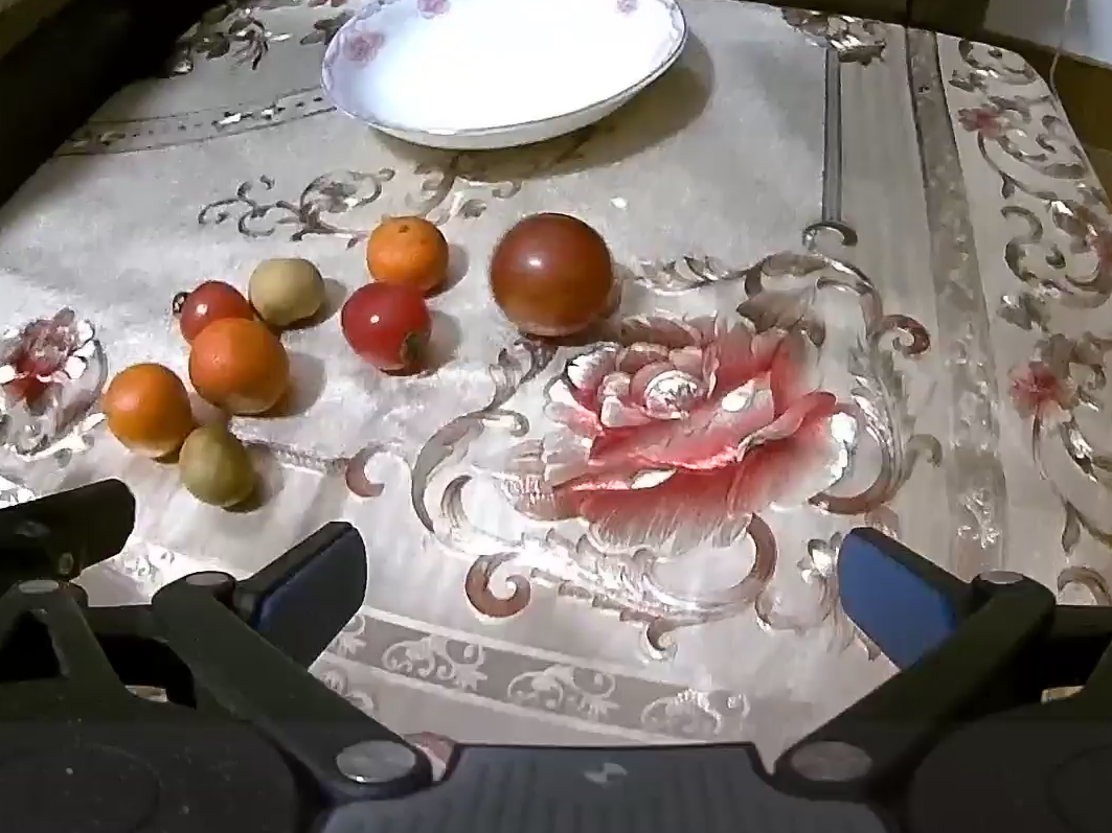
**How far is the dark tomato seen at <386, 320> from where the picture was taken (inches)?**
The distance between the lens and the dark tomato seen at <386, 320> is 10 in.

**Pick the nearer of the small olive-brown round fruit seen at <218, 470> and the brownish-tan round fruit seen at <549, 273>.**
Looking at the small olive-brown round fruit seen at <218, 470> and the brownish-tan round fruit seen at <549, 273>, what sits nearer the lens is the small olive-brown round fruit.

